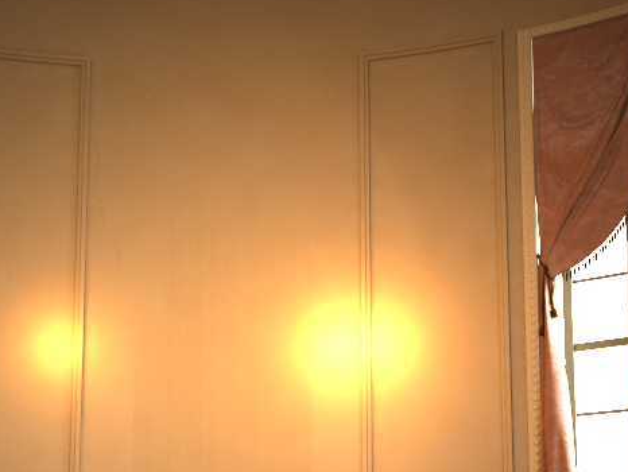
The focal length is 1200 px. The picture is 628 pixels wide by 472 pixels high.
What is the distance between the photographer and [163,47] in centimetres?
612

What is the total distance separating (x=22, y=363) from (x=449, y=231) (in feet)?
6.87

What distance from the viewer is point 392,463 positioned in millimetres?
5416

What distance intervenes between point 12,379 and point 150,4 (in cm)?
201

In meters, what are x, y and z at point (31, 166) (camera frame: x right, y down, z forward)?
(-1.36, -0.33, 5.85)

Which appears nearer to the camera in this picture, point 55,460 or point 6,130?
point 55,460

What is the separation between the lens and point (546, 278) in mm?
5374

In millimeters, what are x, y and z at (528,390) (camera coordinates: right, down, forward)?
(955, 683, 5273)

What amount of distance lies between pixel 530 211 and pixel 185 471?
1994mm

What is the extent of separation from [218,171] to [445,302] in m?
1.30

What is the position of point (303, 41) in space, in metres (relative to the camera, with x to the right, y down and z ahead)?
(-0.05, -0.95, 6.09)

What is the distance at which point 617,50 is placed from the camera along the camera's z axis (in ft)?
18.0

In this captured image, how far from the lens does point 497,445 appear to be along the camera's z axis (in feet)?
17.3

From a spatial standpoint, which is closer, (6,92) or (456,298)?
(456,298)

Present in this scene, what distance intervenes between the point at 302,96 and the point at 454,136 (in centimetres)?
80

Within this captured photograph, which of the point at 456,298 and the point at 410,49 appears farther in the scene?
the point at 410,49

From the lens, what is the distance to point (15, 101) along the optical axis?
5922mm

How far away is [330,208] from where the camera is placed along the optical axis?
5830 mm

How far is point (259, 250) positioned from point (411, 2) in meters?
1.41

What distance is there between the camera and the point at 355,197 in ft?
19.1

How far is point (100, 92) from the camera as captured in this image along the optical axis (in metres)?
6.02
